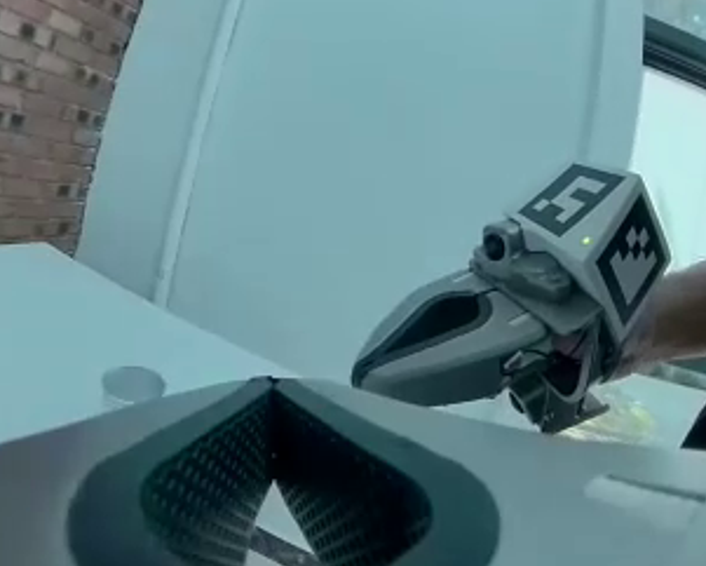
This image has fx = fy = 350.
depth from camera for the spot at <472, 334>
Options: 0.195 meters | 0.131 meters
0.195 meters

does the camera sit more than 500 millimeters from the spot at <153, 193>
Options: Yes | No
Yes

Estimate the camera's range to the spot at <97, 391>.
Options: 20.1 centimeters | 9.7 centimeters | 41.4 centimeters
41.4 centimeters

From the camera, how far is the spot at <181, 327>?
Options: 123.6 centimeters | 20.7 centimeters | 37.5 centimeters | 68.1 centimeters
68.1 centimeters

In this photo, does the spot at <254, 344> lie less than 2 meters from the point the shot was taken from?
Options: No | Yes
Yes

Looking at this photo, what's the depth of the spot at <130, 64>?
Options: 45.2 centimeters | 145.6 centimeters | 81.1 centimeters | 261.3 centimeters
81.1 centimeters

